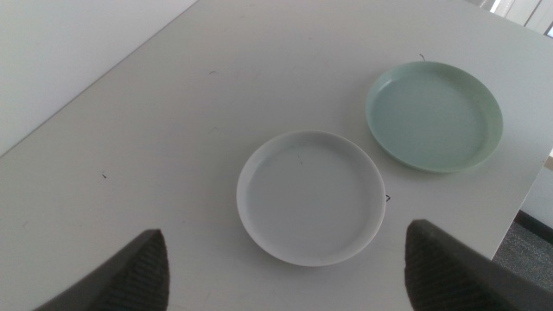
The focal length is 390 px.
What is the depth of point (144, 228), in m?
0.514
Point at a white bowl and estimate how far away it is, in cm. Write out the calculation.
Pixel: (312, 198)
Edges: (236, 199), (385, 199)
Apparent size = 385 - 236 = 149 px
Real size ~ 18.8 cm
Depth = focal length * real size / apparent size = 390 * 18.8 / 149 = 49.2 cm
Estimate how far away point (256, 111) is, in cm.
60.7
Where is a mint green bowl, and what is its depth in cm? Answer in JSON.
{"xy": [435, 116], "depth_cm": 57.1}
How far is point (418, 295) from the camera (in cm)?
11.1
